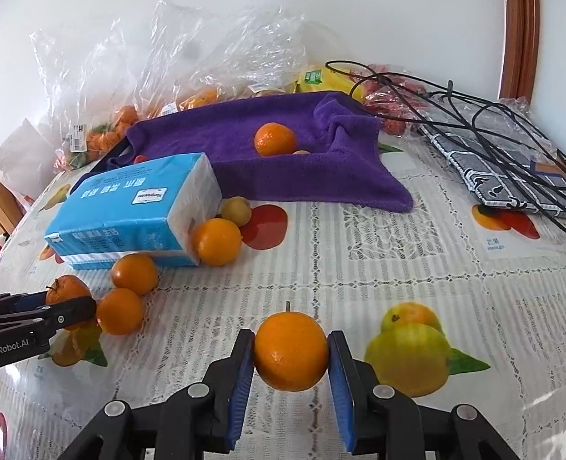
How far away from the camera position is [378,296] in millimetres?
171

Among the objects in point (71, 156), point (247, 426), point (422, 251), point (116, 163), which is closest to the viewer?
point (247, 426)

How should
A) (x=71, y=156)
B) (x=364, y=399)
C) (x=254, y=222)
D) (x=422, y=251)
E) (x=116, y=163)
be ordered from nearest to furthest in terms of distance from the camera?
(x=364, y=399) → (x=422, y=251) → (x=254, y=222) → (x=116, y=163) → (x=71, y=156)

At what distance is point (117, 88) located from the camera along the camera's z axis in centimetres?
44.0

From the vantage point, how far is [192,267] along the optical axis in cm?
21.1

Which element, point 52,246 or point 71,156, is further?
point 71,156

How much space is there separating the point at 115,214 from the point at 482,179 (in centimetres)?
31.7

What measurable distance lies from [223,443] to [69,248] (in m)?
0.235

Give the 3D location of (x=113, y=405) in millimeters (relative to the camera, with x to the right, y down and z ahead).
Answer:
(-51, 49, 59)

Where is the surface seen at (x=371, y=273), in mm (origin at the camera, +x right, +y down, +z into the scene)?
(61, 29, 185)

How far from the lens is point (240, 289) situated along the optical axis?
7.47 inches

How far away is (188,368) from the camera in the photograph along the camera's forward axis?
148 millimetres

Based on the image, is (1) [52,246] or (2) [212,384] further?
(1) [52,246]

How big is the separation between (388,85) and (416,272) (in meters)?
0.291

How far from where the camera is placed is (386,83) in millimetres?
346

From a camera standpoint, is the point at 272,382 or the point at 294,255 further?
the point at 294,255

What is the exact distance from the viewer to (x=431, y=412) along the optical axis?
0.063 m

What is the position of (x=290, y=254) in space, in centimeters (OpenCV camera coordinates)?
(0.5, 1.8, 20.7)

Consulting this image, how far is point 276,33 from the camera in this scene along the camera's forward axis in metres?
0.370

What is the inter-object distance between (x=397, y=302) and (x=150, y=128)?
0.452 meters

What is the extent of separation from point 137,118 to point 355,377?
57.8cm

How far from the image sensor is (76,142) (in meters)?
0.396

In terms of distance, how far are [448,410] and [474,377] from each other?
0.089 feet
